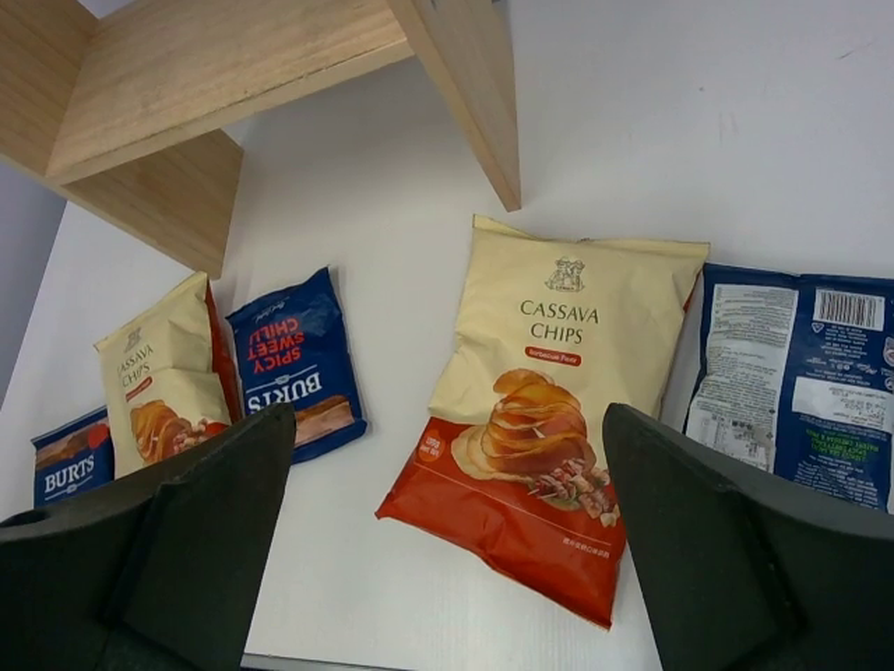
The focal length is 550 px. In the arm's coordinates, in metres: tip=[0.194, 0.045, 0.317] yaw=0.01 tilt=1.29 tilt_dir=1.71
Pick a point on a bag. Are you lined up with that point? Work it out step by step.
Bag: at (569, 325)
Going straight down, the gripper lands at: (613, 512)
Gap right in the picture ≈ -0.011 m
Gap up in the picture ≈ 0.134 m
Picture right, in the arm's axes = (cos(yaw), sin(yaw)) = (cos(0.01), sin(0.01)) = (1.000, 0.010)
Picture up, in the arm's axes = (-sin(yaw), cos(yaw)) = (-0.010, 1.000)
Move = gap right × picture right + gap up × picture up = -0.011 × (1.000, 0.010) + 0.134 × (-0.010, 1.000) = (-0.012, 0.134) m
New position = tip + move = (0.194, 0.045) + (-0.012, 0.134) = (0.182, 0.179) m
Distance to move = √((-0.012)² + 0.134²) = 0.135 m
Lined up (within 0.02 m)? 0.135 ≥ 0.02, so no
